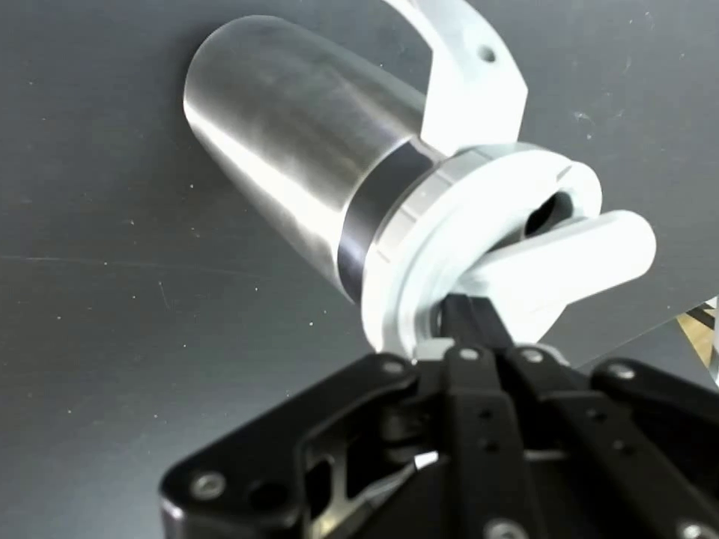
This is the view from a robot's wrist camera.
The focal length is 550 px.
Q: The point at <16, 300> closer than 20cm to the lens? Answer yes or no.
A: No
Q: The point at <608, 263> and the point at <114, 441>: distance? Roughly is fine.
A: 41cm
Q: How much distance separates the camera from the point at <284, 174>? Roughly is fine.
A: 22cm
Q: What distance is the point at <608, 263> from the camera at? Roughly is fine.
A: 18cm
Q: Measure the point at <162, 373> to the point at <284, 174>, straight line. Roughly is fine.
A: 28cm
